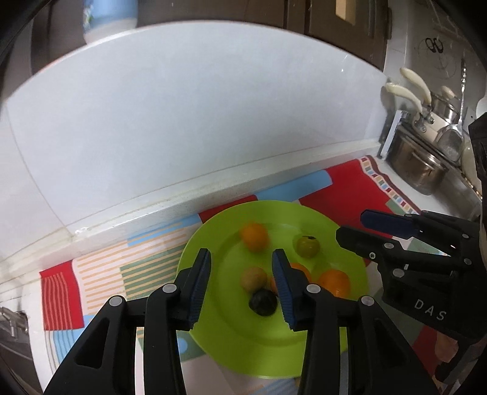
The lime green plate at pixel 231,331, when compared with the green fruit at pixel 306,245 in the photo, sits on the left.
Considering only the image's vertical axis, the way the green fruit at pixel 306,245 lies from the lime green plate at pixel 231,331 is up.
Toward the orange at pixel 254,236, the dark plum at pixel 263,303 needs a camera-frame move of 0.2 inches to the left, 2.2 inches up and 2.2 inches forward.
The green fruit at pixel 306,245 reaches the tan fruit at pixel 253,279 after moving, by the camera's directions, 2.5 inches to the left, 1.0 inches down and 1.1 inches back.
